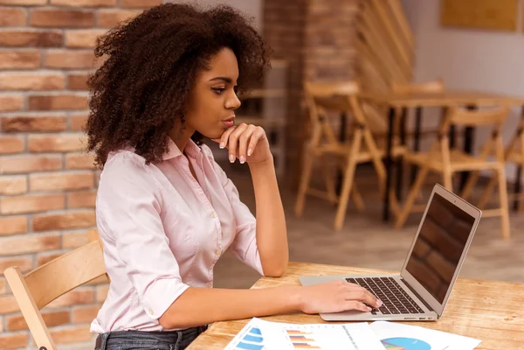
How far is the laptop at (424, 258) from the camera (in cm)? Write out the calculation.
Endpoints: (323, 319), (481, 213)
True size ~ 38.3 cm
Apparent size = sqrt((481 - 323)**2 + (319 - 213)**2) = 190 px
Focal length ~ 1210 px
Distance from the camera = focal length * true size / apparent size = 1210 * 38.3 / 190 = 243.9 cm
